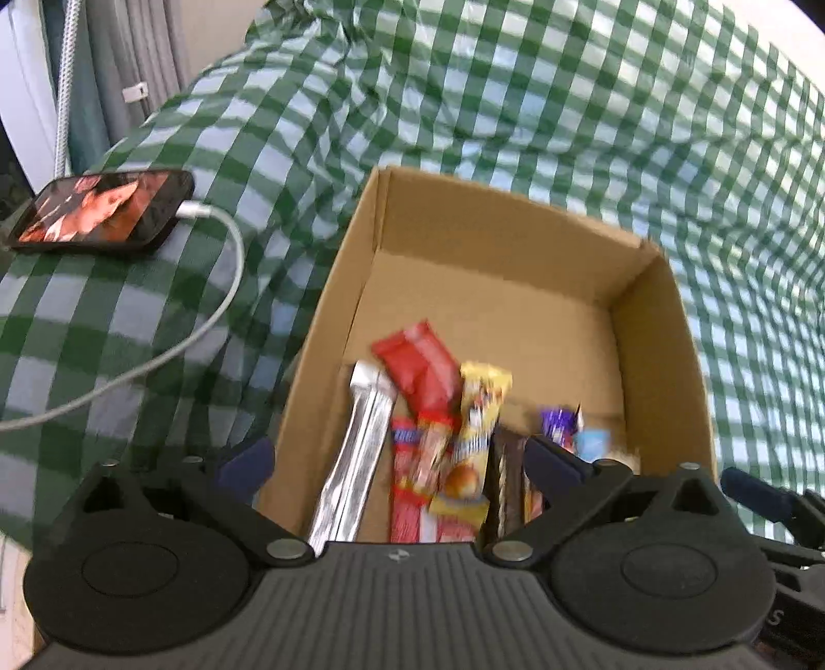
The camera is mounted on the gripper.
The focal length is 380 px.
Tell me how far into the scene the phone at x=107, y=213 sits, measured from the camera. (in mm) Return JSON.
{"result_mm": 186}

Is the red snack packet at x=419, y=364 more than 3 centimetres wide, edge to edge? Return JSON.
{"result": true}

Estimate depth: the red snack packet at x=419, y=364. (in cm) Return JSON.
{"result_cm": 30.0}

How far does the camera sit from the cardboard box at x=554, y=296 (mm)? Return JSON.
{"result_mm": 375}

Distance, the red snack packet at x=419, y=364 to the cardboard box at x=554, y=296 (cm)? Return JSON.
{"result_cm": 17.6}

